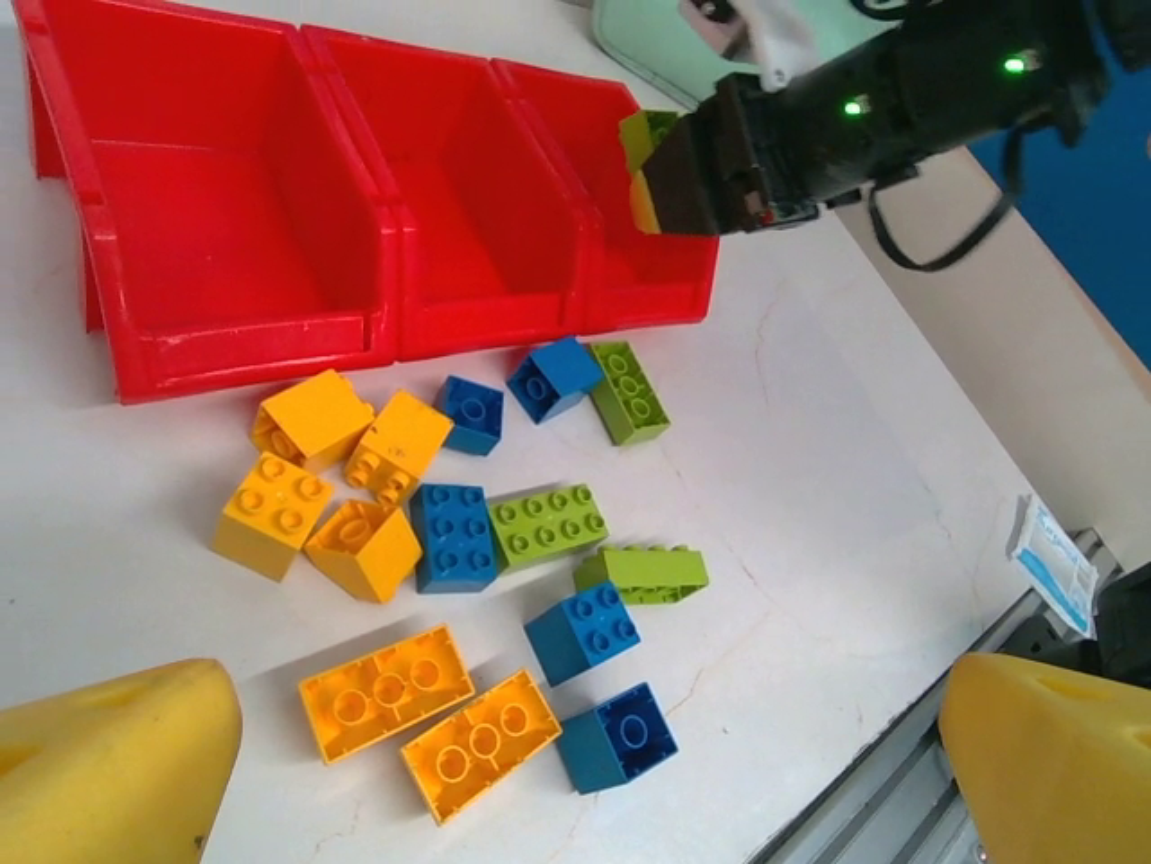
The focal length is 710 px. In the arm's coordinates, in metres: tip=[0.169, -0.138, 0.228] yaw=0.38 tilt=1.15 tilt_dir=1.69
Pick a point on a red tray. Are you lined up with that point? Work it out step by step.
Red tray: pixel (306, 202)
Spot straight below the gripper: (278, 849)
Gap right in the picture: about -0.061 m, ignoring height (the point only appears right of the landing spot because of the viewpoint)
Gap up in the picture: about 0.284 m
Picture right, in the arm's axes = (cos(yaw), sin(yaw)) = (cos(0.38), sin(0.38)) = (0.929, 0.371)
Picture up, in the arm's axes = (-sin(yaw), cos(yaw)) = (-0.371, 0.929)
Move = gap right * picture right + gap up * picture up = -0.061 * (0.929, 0.371) + 0.284 * (-0.371, 0.929) = (-0.162, 0.241) m
Target = tip + move = (0.169, -0.138) + (-0.162, 0.241) = (0.007, 0.103) m
Distance to move = sqrt((-0.162)^2 + 0.241^2) = 0.290 m
Lined up (within 0.02 m)? 0.290 >= 0.02, so no
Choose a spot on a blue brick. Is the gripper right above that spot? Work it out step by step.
Blue brick: pixel (588, 629)
Spot straight below the gripper: (278, 849)
Gap right in the picture: about 0.105 m
Gap up in the picture: about 0.087 m
Picture right, in the arm's axes = (cos(yaw), sin(yaw)) = (cos(0.38), sin(0.38)) = (0.929, 0.371)
Picture up, in the arm's axes = (-sin(yaw), cos(yaw)) = (-0.371, 0.929)
Move = gap right * picture right + gap up * picture up = 0.105 * (0.929, 0.371) + 0.087 * (-0.371, 0.929) = (0.065, 0.120) m
Target = tip + move = (0.169, -0.138) + (0.065, 0.120) = (0.234, -0.018) m
Distance to move = sqrt(0.065^2 + 0.120^2) = 0.136 m
Lined up (within 0.02 m)? 0.136 >= 0.02, so no
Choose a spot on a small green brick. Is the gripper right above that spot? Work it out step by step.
Small green brick: pixel (624, 400)
Spot straight below the gripper: (278, 849)
Gap right in the picture: about 0.142 m
Gap up in the picture: about 0.243 m
Picture right, in the arm's axes = (cos(yaw), sin(yaw)) = (cos(0.38), sin(0.38)) = (0.929, 0.371)
Picture up, in the arm's axes = (-sin(yaw), cos(yaw)) = (-0.371, 0.929)
Move = gap right * picture right + gap up * picture up = 0.142 * (0.929, 0.371) + 0.243 * (-0.371, 0.929) = (0.042, 0.278) m
Target = tip + move = (0.169, -0.138) + (0.042, 0.278) = (0.211, 0.140) m
Distance to move = sqrt(0.042^2 + 0.278^2) = 0.281 m
Lined up (within 0.02 m)? 0.281 >= 0.02, so no
